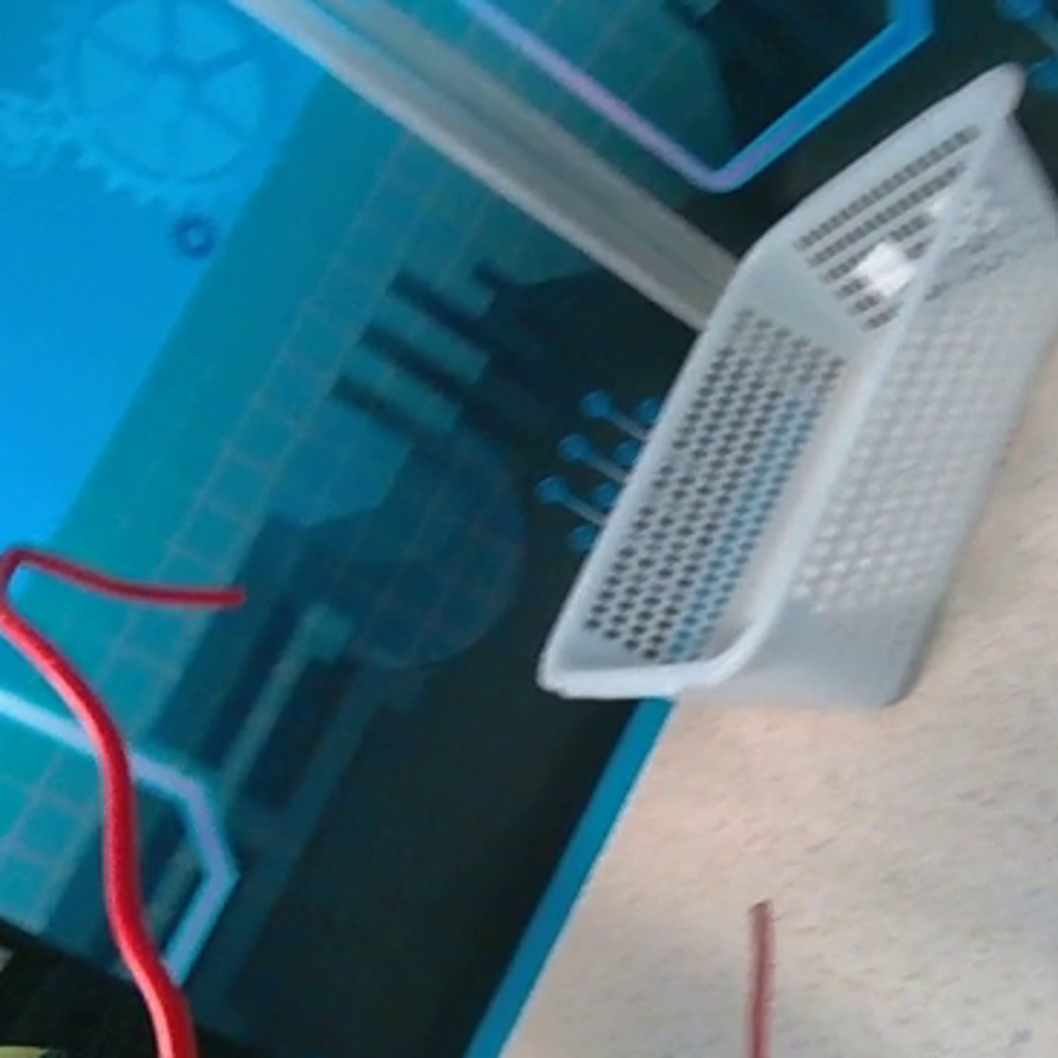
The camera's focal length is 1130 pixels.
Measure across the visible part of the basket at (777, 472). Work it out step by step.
Physical span: about 34.3 cm
Opposite edges: (710, 701), (1013, 68)
Span in the image = sqrt((1013 - 710)^2 + (701 - 68)^2) = 702 px
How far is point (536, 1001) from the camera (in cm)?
73.3
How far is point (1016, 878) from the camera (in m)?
0.429
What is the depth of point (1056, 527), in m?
0.510
